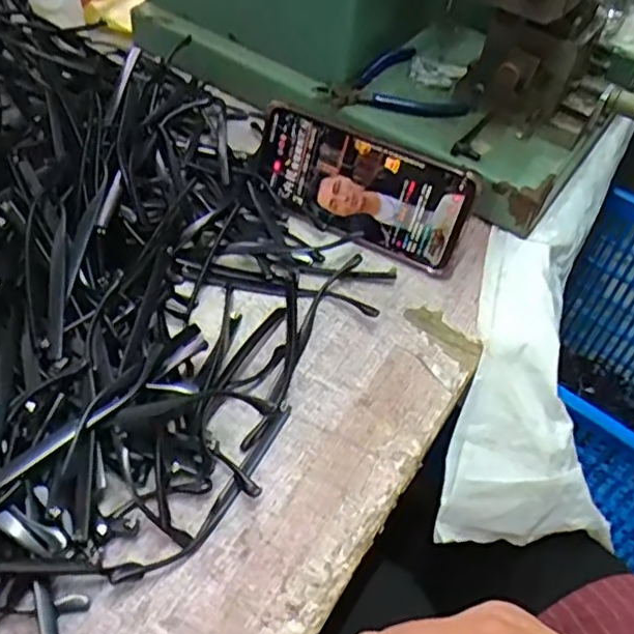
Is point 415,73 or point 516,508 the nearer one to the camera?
point 516,508

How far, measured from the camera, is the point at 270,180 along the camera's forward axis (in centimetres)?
51.7

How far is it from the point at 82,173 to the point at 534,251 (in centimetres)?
33.2

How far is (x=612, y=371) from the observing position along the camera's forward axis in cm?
137.8

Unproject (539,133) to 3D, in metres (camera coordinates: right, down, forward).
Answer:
(0.182, -0.151, 0.555)

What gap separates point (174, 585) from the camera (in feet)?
1.113

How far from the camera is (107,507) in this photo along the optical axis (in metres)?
0.361

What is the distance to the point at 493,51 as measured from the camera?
53.4 cm

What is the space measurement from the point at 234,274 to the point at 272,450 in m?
0.143

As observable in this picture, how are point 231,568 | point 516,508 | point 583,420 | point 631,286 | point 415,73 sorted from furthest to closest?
point 631,286, point 583,420, point 415,73, point 516,508, point 231,568

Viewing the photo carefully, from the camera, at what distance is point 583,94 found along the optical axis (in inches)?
22.11

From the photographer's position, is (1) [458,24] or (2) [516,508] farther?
(1) [458,24]

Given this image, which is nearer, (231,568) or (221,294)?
(231,568)

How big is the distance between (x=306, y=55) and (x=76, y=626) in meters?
0.455

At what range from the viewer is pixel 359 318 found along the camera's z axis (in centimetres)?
46.6

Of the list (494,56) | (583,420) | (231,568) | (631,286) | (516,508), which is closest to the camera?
(231,568)

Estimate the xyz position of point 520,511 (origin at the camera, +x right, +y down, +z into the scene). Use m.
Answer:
(0.140, 0.133, 0.464)

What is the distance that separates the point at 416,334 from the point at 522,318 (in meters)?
0.077

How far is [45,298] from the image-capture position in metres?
0.390

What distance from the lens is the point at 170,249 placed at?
455 millimetres

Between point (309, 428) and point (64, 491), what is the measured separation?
140mm

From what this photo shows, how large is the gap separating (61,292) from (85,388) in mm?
65

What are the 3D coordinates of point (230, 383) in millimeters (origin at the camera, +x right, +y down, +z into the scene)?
(-53, 41, 413)
